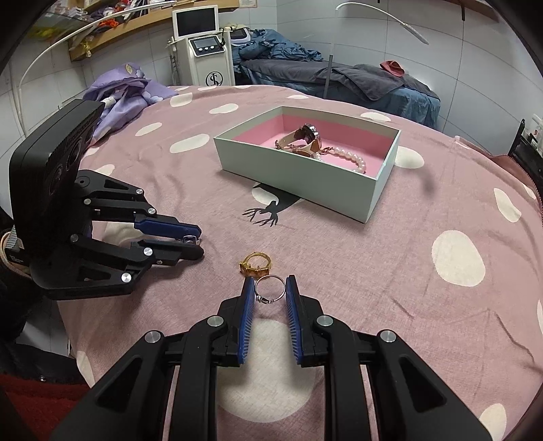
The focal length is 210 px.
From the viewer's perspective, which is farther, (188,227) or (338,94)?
(338,94)

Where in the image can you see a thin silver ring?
[270, 288]

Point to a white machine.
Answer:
[204,48]

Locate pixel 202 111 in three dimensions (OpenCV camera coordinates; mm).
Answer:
(-171, -294, 441)

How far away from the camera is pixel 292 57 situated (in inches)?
51.50

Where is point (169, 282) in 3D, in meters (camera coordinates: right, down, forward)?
(-0.084, 0.045, 0.153)

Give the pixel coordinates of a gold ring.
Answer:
(255, 263)

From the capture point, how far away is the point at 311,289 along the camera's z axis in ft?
0.463

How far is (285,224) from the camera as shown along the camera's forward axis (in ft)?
0.624

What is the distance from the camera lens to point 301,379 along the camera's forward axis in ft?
0.310

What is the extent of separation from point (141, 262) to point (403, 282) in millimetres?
193

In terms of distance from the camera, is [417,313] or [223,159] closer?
[417,313]

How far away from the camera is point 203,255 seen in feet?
0.568

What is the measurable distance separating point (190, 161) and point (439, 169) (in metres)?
0.372

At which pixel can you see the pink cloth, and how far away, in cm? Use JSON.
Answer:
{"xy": [407, 305], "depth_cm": 11.8}

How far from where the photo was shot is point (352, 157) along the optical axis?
0.834ft

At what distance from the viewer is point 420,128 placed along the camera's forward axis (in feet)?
1.079

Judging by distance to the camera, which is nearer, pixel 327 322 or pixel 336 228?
pixel 327 322

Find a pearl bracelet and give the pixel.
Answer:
[353, 158]

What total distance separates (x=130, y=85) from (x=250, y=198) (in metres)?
0.634

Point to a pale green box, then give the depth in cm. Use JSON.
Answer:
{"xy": [305, 176], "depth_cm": 19.1}

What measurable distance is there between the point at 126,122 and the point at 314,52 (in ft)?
5.558

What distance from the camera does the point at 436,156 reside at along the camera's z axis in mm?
246
